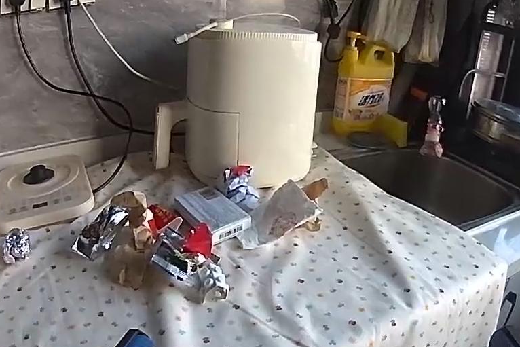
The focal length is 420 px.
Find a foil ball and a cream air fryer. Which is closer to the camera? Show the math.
Foil ball: pixel (16, 246), depth ≈ 42.3 cm
Cream air fryer: pixel (252, 106), depth ≈ 60.1 cm
Comparison: 42.3 < 60.1
Answer: foil ball
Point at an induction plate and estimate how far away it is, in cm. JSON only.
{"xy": [39, 191], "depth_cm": 54.7}
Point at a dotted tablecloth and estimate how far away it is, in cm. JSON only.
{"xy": [252, 324], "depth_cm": 41.5}
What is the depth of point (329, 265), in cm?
52.1
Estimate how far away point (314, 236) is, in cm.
58.0
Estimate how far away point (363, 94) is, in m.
0.937
